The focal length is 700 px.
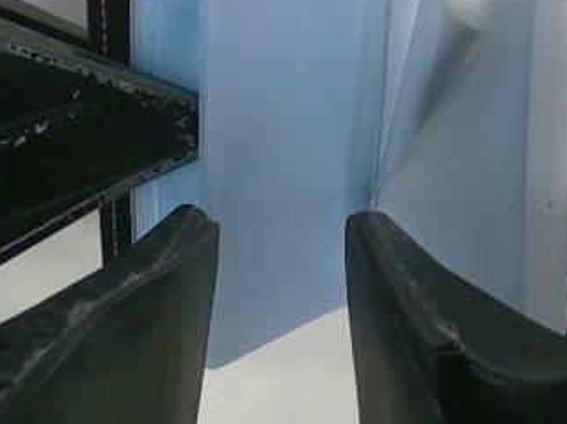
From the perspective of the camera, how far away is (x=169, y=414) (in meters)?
0.104

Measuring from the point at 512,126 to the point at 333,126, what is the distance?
0.044m

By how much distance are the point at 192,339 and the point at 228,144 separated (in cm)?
5.6

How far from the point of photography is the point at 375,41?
17.7 centimetres

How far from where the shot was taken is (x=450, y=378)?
67 mm

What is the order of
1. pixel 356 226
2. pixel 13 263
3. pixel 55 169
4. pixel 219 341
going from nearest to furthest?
pixel 356 226 < pixel 55 169 < pixel 219 341 < pixel 13 263

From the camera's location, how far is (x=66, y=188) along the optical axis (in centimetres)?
16.1

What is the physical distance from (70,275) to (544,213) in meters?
0.168

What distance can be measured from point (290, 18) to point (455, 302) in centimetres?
9.5

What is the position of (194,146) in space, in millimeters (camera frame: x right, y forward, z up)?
(-22, 172, 16)

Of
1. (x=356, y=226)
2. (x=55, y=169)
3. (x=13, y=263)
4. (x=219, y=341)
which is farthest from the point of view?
(x=13, y=263)

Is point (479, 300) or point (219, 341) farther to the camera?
point (219, 341)

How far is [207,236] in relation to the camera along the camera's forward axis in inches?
5.39

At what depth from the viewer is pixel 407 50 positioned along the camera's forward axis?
0.175 m

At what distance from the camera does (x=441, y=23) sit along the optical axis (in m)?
0.168

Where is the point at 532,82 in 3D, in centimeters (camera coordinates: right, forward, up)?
(5.9, 16.3, 3.1)

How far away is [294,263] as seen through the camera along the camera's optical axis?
18.4cm

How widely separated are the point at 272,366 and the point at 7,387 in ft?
0.661

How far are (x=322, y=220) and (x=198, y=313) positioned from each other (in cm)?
6.2

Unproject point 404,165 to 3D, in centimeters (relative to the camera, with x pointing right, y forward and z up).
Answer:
(3.1, 17.6, 1.2)

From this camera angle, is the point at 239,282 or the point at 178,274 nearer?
the point at 178,274

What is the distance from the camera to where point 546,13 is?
0.518ft

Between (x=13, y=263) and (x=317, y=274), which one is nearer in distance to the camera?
(x=317, y=274)
